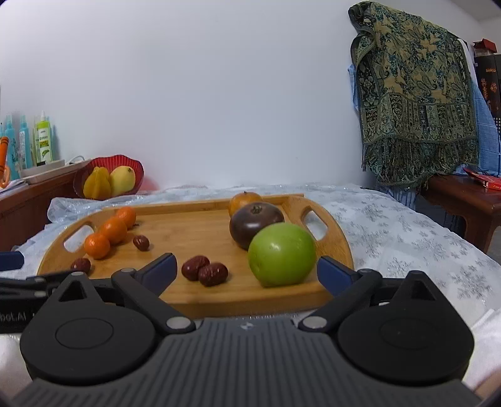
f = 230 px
**A shout from the camera bounces off each object. Which of the dark purple fruit at (253,216) or the green apple sends its echo back slower?**
the dark purple fruit

**Which side should I shove the patterned cloth at (418,127) from, right or left, so it slides out of the frame across the more distant side edge?**
right

